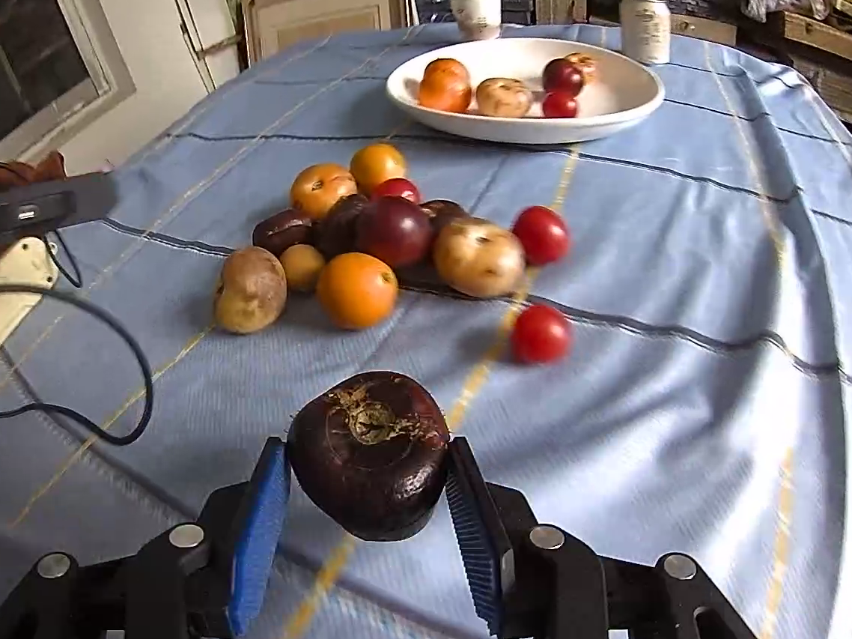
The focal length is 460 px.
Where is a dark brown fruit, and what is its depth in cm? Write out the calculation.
Position in the image: (364, 446)
Opposite edges: (311, 499), (443, 417)
Apparent size = sqrt((443 - 311)^2 + (499 - 417)^2) = 155 px
Actual size ≈ 4.1 cm
Distance = focal length * actual size / apparent size = 460 * 4.1 / 155 = 12.2 cm
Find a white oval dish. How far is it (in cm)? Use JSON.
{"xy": [621, 94], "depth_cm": 34.8}
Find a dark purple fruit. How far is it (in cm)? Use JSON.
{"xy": [335, 236], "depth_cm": 24.6}
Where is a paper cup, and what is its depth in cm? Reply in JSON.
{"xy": [476, 7], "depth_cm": 47.7}
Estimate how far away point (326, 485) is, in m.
0.111
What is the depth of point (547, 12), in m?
1.090
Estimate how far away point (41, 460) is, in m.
0.206
